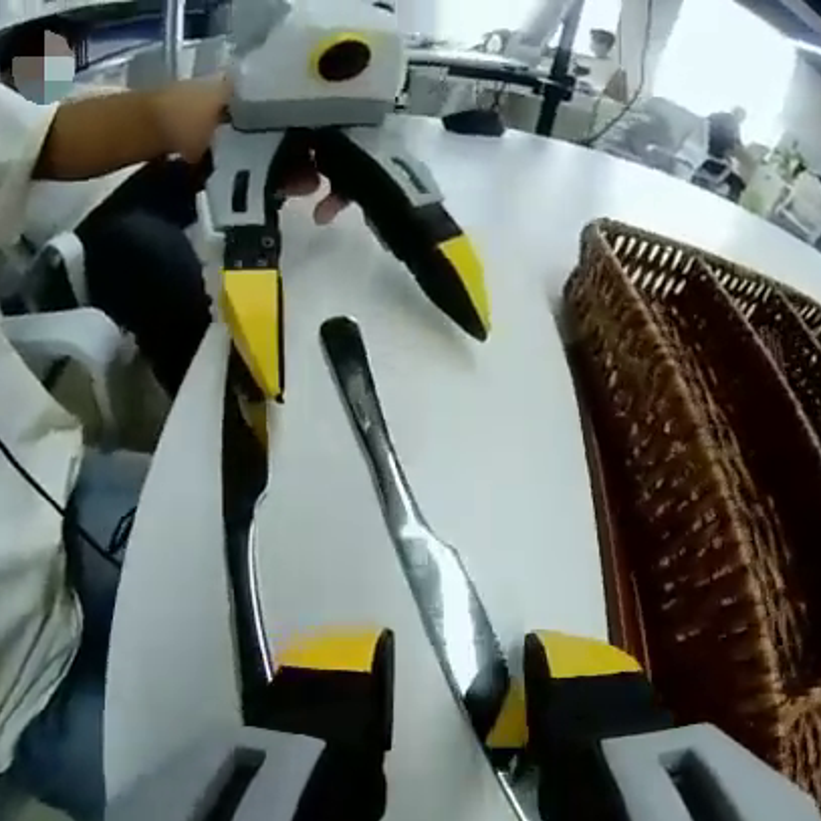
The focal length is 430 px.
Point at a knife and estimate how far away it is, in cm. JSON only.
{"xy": [460, 634], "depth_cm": 12.7}
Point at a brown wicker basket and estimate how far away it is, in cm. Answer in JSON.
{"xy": [690, 347], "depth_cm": 22.7}
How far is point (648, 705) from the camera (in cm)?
6.3
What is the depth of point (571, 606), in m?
0.137
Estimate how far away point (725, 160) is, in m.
2.468
